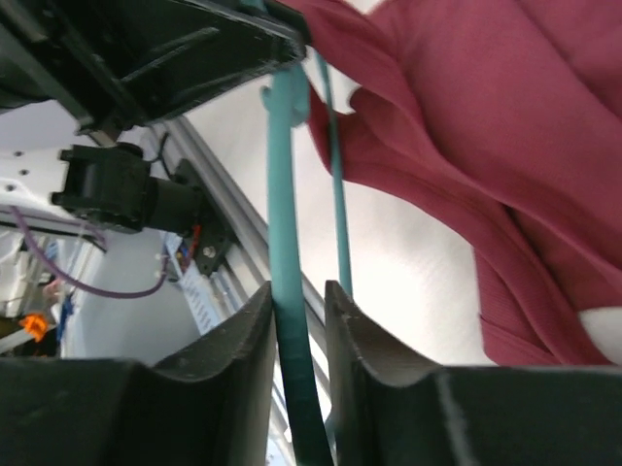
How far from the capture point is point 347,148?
0.273 meters

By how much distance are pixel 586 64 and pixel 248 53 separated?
0.150 m

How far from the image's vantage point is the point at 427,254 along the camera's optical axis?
0.255 meters

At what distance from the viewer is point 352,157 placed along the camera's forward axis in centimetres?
27.1

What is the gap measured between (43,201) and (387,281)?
0.334m

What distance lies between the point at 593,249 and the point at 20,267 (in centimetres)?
150.3

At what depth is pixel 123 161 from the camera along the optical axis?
0.393 metres

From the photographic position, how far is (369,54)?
22.0cm

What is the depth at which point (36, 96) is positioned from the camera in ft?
0.602

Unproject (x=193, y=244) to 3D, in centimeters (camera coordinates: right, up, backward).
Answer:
(-14.4, -1.0, -46.8)

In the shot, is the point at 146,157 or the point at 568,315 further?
the point at 146,157

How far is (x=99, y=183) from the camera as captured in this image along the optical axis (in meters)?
0.378

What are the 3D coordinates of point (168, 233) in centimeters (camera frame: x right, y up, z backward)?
(-20.7, 0.4, -55.4)

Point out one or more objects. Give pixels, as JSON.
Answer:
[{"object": "hanger", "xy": [282, 194]}]

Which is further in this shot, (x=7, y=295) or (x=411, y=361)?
(x=7, y=295)

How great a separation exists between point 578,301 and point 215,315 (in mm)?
342

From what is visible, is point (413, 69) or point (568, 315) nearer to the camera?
point (568, 315)

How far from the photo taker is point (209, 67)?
17.0cm
